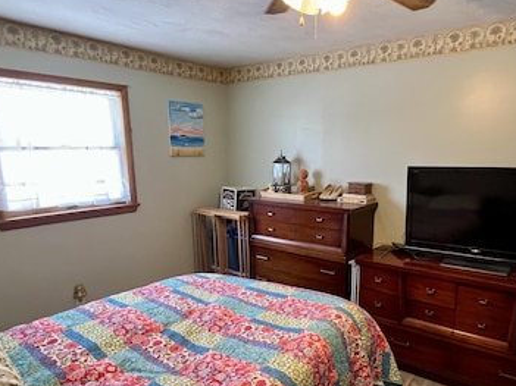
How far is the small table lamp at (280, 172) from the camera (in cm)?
343.9
